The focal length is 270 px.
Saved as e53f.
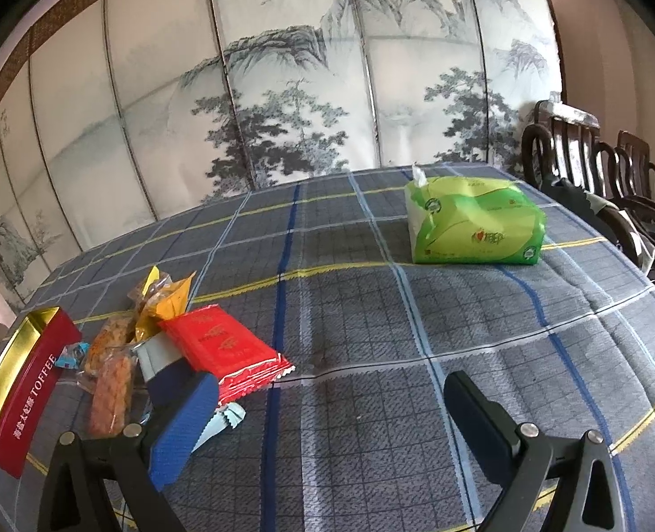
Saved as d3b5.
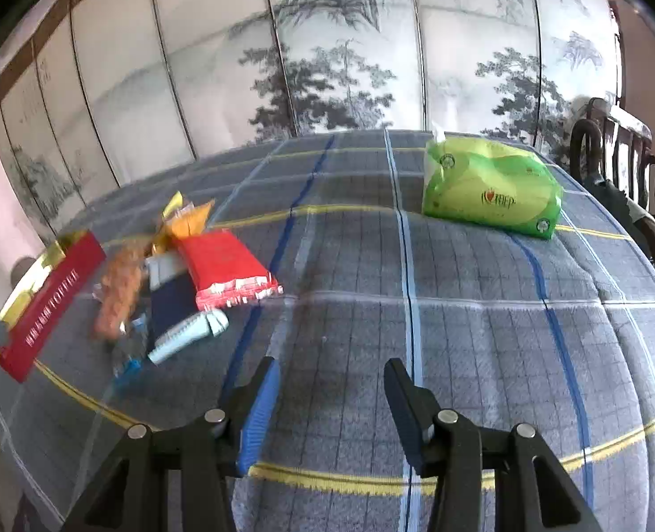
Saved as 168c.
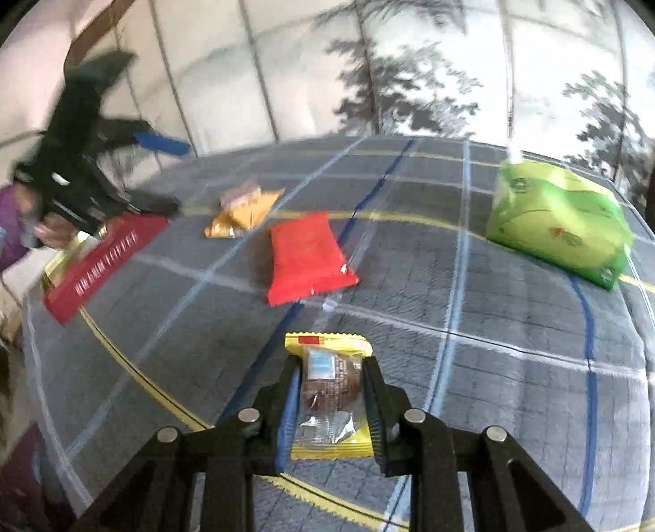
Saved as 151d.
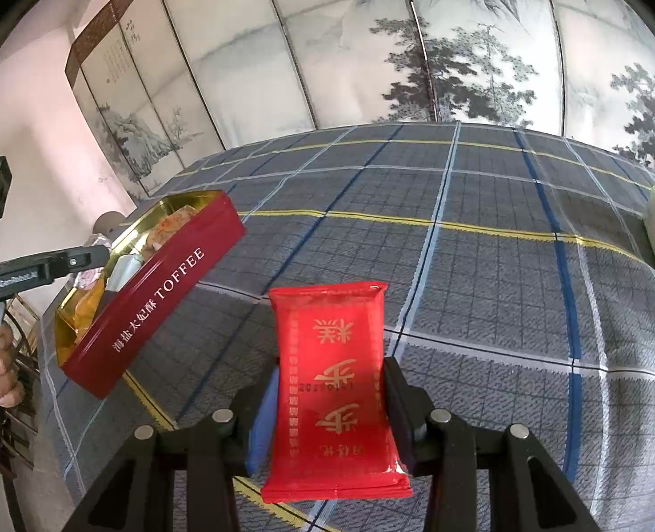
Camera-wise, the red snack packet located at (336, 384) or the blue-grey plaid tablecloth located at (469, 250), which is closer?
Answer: the red snack packet
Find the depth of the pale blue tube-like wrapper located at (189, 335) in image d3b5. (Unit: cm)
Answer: 16.8 centimetres
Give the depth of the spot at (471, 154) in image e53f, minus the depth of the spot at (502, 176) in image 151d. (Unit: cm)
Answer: 74.4 centimetres
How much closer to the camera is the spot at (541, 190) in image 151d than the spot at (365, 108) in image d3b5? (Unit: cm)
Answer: 67.6 centimetres
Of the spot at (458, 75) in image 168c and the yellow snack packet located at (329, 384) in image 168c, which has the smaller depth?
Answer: the yellow snack packet located at (329, 384) in image 168c
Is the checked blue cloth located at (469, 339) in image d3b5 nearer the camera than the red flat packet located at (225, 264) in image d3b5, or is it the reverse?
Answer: the checked blue cloth
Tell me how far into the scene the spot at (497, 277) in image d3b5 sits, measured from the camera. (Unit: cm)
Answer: 18.5 centimetres
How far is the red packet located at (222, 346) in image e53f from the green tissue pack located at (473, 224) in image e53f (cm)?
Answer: 22.4 centimetres
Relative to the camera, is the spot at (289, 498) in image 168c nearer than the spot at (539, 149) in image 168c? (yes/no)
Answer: yes
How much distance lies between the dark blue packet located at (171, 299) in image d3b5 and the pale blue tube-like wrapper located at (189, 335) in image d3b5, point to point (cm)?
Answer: 4.6 centimetres
